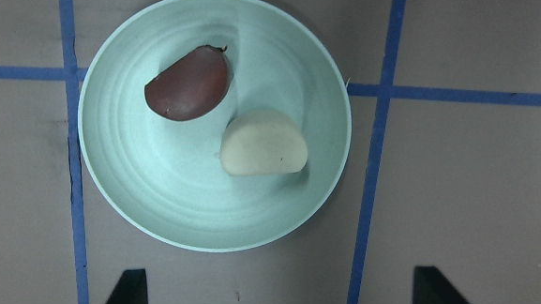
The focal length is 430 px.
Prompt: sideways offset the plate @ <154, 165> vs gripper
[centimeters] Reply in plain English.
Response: Compared with the fingertips, the plate @ <154, 165> sits off to the side by 8 centimeters to the left.

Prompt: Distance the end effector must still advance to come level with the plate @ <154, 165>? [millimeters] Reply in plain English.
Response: Only counting the approach direction, the plate @ <154, 165> is forward of the fingertip plane by 189 millimeters.

